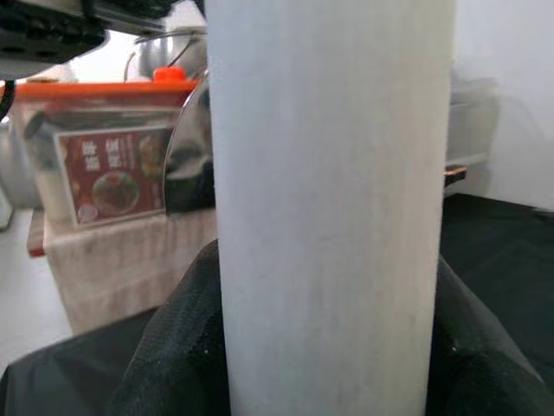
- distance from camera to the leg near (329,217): 5.0 centimetres.
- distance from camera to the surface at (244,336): 5.6 centimetres.
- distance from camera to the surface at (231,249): 5.6 centimetres.
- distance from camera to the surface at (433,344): 6.1 centimetres.
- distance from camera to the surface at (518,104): 57.7 centimetres.
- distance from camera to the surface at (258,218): 5.2 centimetres.
